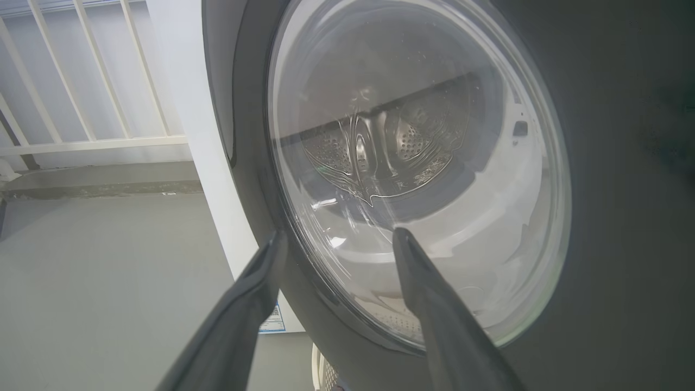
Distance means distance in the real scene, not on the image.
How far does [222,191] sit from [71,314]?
2.063 ft

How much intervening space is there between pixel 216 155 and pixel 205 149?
1.8 centimetres

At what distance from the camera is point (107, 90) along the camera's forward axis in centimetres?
101.7

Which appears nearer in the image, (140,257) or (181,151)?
(140,257)

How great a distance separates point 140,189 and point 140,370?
0.83 meters

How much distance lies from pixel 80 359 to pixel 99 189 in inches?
32.06

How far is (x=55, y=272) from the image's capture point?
76.0 centimetres

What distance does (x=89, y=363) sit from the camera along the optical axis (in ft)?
1.74

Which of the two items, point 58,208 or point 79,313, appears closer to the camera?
point 79,313

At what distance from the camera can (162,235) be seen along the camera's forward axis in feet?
3.02

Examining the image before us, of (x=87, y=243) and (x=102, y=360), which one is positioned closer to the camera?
(x=102, y=360)

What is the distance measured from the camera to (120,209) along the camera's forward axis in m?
1.07

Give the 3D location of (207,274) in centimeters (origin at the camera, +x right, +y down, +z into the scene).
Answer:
(-39.5, 24.4, 75.9)

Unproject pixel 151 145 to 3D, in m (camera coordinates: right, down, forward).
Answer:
(-0.850, -0.191, 1.157)

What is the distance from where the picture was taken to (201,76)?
33.4 cm

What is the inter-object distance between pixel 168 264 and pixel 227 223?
1.733 ft

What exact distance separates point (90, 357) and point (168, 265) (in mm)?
284

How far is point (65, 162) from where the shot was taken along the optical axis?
116.6 centimetres

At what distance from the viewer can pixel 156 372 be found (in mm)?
512

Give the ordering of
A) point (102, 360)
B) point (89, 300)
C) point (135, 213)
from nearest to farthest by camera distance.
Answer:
1. point (102, 360)
2. point (89, 300)
3. point (135, 213)

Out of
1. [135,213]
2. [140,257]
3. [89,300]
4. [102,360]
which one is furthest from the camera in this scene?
[135,213]

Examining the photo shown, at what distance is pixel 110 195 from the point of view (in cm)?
113.6

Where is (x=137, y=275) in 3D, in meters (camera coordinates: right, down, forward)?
(-0.599, 0.249, 0.755)
